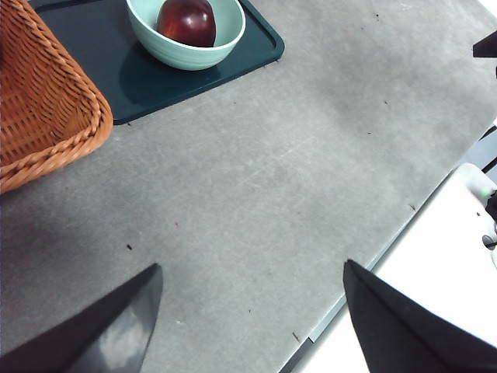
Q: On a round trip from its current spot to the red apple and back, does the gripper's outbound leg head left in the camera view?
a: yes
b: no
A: a: yes
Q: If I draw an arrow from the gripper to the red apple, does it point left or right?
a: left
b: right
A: a: left
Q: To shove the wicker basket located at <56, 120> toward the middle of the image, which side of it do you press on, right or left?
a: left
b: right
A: a: left
